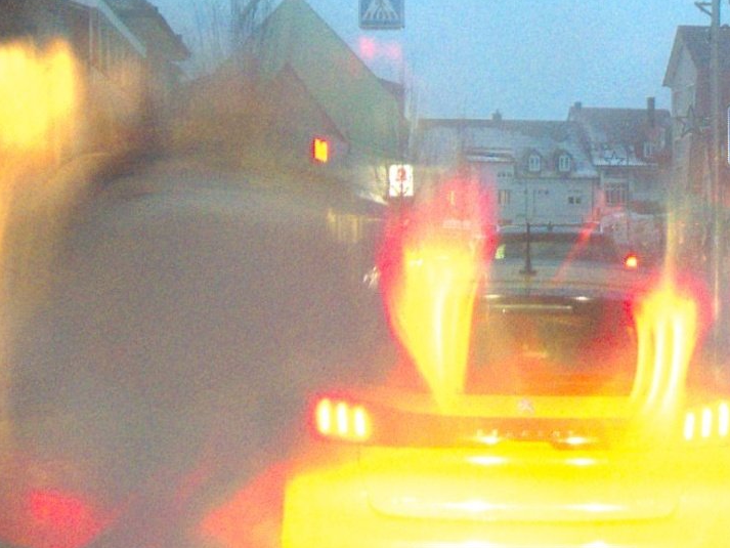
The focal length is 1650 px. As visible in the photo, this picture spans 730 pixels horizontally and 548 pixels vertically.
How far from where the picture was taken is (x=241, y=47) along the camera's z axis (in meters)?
29.0

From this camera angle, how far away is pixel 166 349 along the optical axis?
24.5 m

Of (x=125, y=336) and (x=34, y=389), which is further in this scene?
(x=125, y=336)

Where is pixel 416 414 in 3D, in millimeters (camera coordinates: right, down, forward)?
(166, 433, 5382)

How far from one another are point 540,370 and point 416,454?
0.47 meters

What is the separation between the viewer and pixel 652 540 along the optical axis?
17.1 feet

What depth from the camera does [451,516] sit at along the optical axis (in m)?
5.34

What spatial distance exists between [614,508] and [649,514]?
121mm

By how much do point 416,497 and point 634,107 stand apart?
17147 millimetres

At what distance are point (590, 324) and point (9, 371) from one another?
14.4 meters

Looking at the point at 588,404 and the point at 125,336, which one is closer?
the point at 588,404

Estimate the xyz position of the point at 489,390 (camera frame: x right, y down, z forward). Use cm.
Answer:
(41, 37, 543)

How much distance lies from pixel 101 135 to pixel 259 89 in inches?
152

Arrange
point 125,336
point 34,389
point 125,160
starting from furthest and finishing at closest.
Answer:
point 125,160 > point 125,336 > point 34,389

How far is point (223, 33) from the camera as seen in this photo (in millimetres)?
33683

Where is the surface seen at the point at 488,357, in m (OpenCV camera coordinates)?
(0.40, 0.26, 5.35)

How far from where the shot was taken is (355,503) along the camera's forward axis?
5.44 metres

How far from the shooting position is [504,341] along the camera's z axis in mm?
5629

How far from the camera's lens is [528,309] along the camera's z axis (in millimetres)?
5751

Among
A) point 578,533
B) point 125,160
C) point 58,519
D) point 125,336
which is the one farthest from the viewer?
point 125,160

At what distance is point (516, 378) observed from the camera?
5.42 m

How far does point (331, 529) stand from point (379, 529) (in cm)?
18

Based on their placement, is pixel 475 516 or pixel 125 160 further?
pixel 125 160
